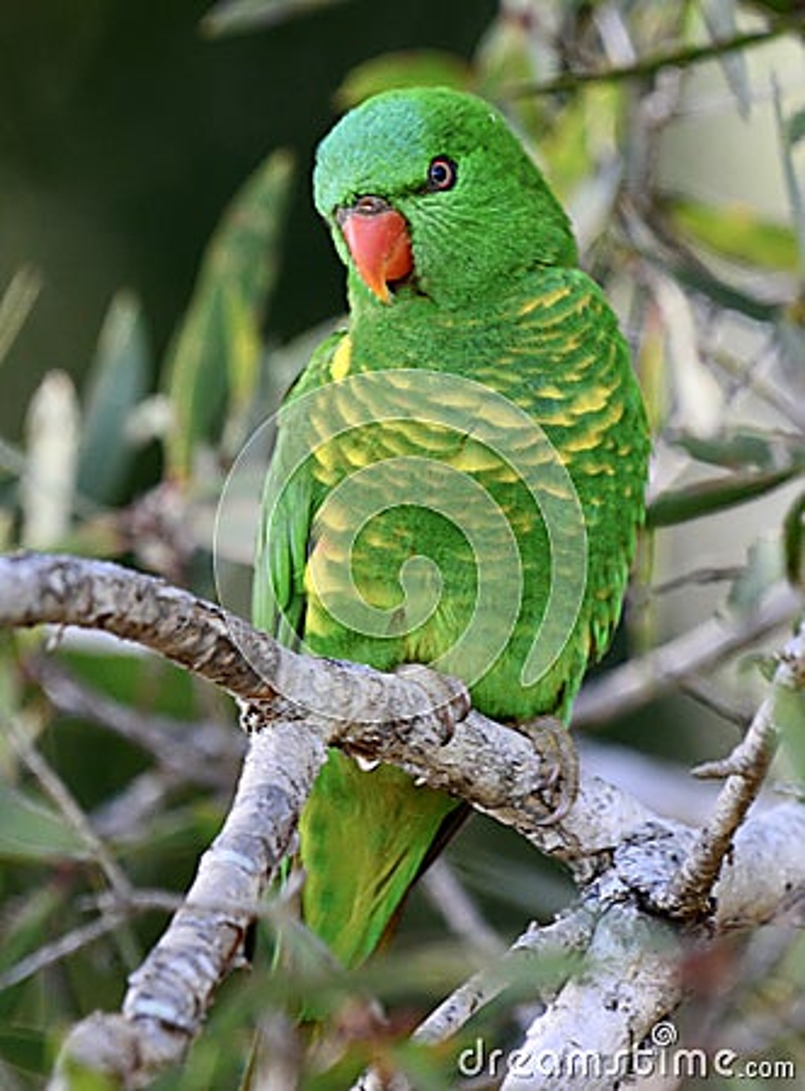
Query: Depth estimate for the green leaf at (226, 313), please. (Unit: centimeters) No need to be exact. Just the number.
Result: 64
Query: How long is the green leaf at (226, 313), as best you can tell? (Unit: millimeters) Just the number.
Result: 85
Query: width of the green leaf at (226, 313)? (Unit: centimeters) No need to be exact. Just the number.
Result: 2
